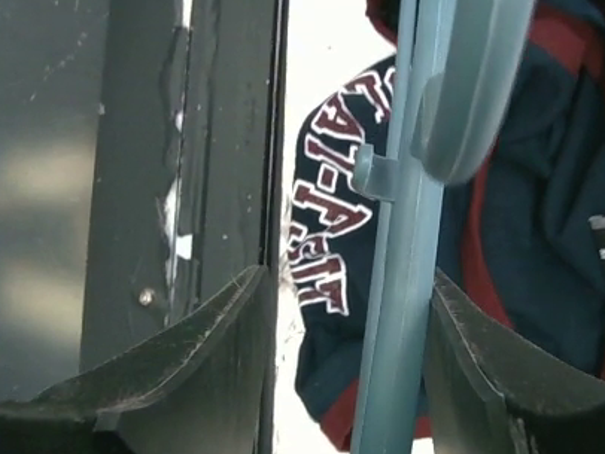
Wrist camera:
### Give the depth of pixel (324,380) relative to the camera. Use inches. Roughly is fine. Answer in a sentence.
Looking through the camera, pixel (324,380) is about 13 inches away.

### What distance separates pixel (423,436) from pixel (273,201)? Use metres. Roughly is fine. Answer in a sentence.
The 3D distance between pixel (423,436) and pixel (273,201) comes to 0.18 metres.

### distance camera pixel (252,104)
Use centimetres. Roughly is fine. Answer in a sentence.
Pixel (252,104) has a depth from the camera of 41 centimetres.

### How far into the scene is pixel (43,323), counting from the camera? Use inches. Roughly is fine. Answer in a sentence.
Along the camera's viewing axis, pixel (43,323) is 17 inches out.

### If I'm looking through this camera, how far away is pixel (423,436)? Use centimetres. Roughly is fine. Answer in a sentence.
From the viewpoint of this photo, pixel (423,436) is 36 centimetres away.

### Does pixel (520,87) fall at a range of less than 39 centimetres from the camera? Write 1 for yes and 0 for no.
1

